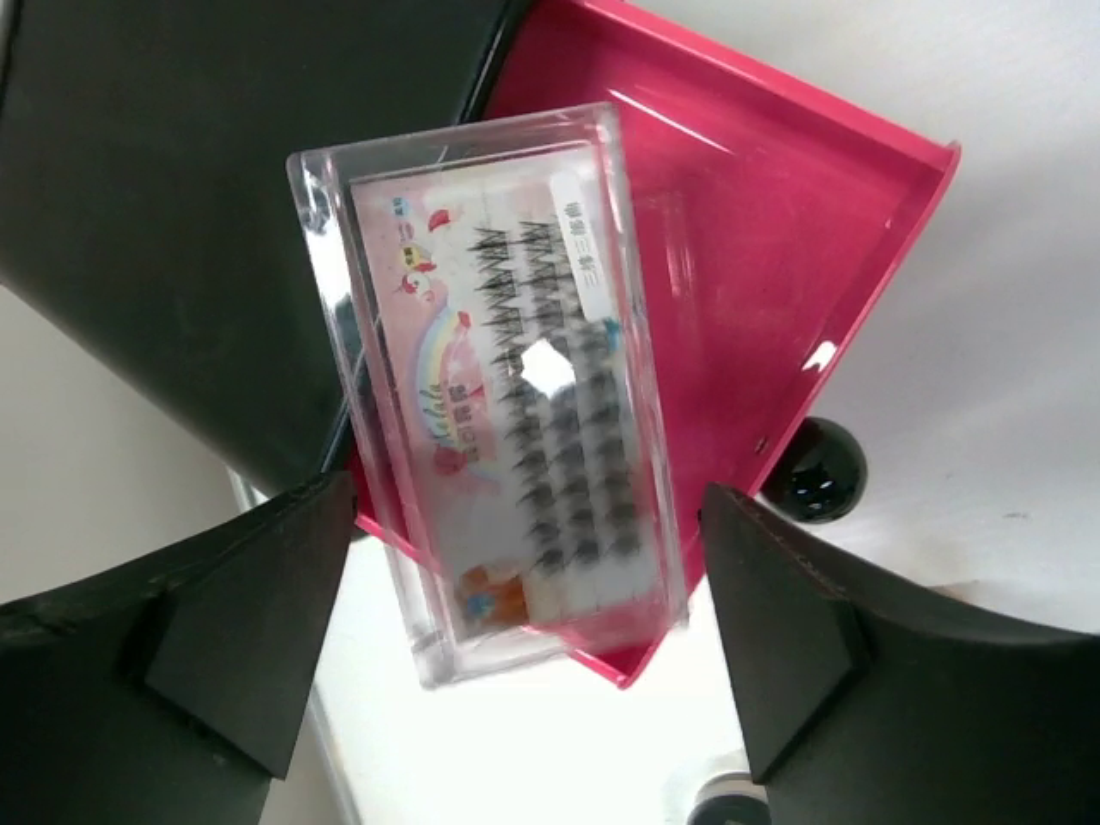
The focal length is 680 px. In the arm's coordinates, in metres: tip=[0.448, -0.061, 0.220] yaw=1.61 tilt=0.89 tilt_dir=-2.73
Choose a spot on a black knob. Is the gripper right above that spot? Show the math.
Black knob: at (815, 470)
Going straight down, the gripper lands at: (708, 424)
Gap right in the image ≈ 0.057 m
Gap up in the image ≈ 0.001 m
Image right, in the arm's axes = (cos(yaw), sin(yaw)) = (cos(1.61), sin(1.61)) = (-0.039, 0.999)
Image up, in the arm's axes = (-sin(yaw), cos(yaw)) = (-0.999, -0.039)
Move = gap right · image right + gap up · image up = 0.057 · (-0.039, 0.999) + 0.001 · (-0.999, -0.039) = (-0.003, 0.057) m
New position = tip + move = (0.448, -0.061) + (-0.003, 0.057) = (0.445, -0.004) m
Distance to move = √((-0.003)² + 0.057²) = 0.057 m
Lined up (within 0.02 m)? 0.057 ≥ 0.02, so no
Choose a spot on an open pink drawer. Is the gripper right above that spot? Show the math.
Open pink drawer: at (774, 241)
Going straight down, the gripper lands at: (708, 424)
Gap right in the image ≈ 0.044 m
Gap up in the image ≈ 0.065 m
Image right, in the arm's axes = (cos(yaw), sin(yaw)) = (cos(1.61), sin(1.61)) = (-0.039, 0.999)
Image up, in the arm's axes = (-sin(yaw), cos(yaw)) = (-0.999, -0.039)
Move = gap right · image right + gap up · image up = 0.044 · (-0.039, 0.999) + 0.065 · (-0.999, -0.039) = (-0.067, 0.041) m
New position = tip + move = (0.448, -0.061) + (-0.067, 0.041) = (0.381, -0.020) m
Distance to move = √((-0.067)² + 0.041²) = 0.079 m
Lined up (within 0.02 m)? 0.079 ≥ 0.02, so no
